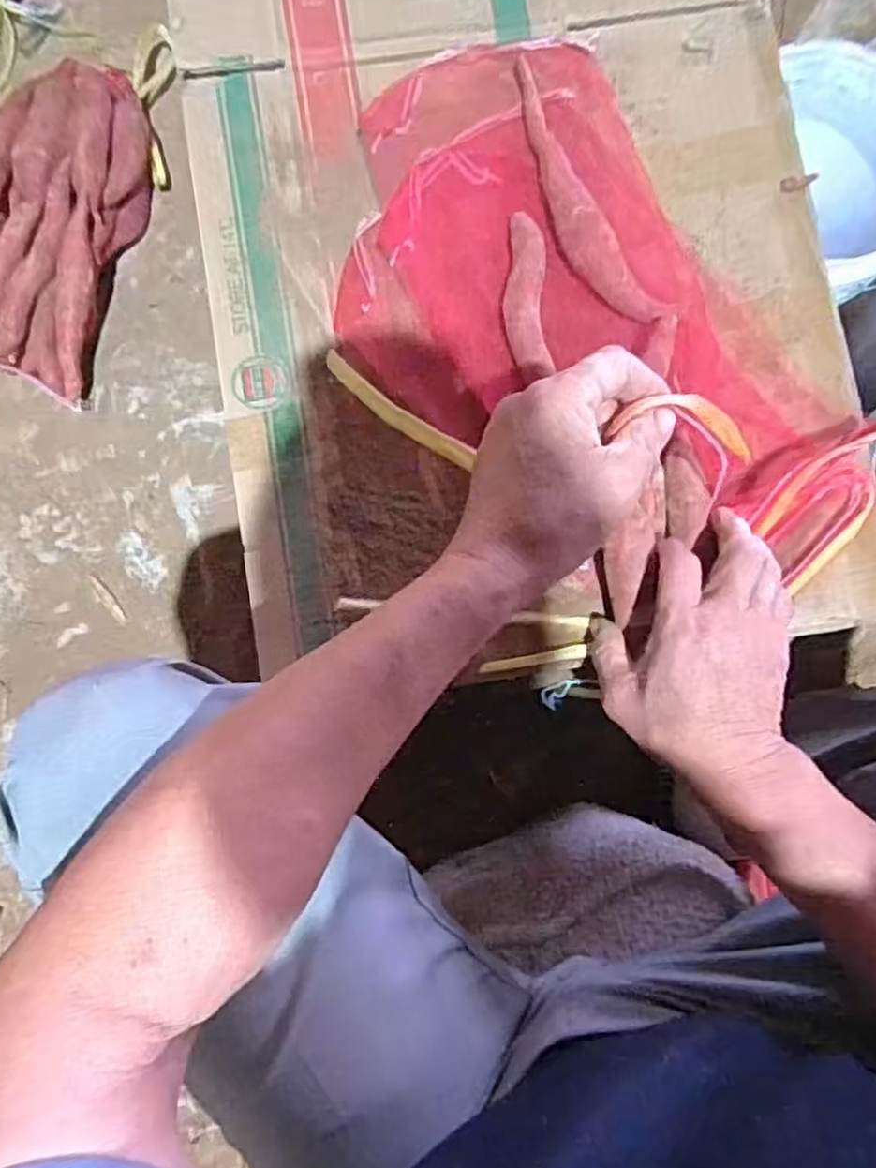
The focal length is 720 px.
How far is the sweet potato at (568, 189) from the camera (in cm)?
49.3
